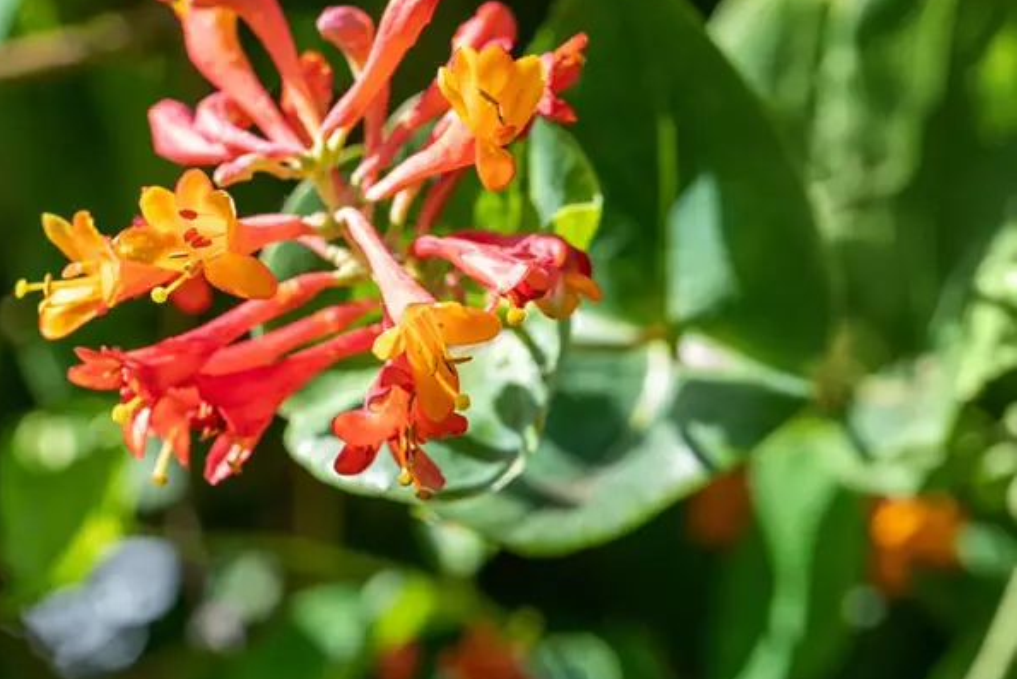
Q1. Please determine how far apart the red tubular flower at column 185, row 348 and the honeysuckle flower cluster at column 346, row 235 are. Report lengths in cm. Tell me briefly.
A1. About 2.9 centimeters, straight-line.

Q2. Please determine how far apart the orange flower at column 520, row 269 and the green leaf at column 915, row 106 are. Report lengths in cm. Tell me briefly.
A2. About 15.0 centimeters, straight-line.

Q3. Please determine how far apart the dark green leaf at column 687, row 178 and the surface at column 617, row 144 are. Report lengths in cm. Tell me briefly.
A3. About 1.3 centimeters, straight-line.

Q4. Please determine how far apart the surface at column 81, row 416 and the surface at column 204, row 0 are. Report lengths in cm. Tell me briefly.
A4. About 15.6 centimeters, straight-line.

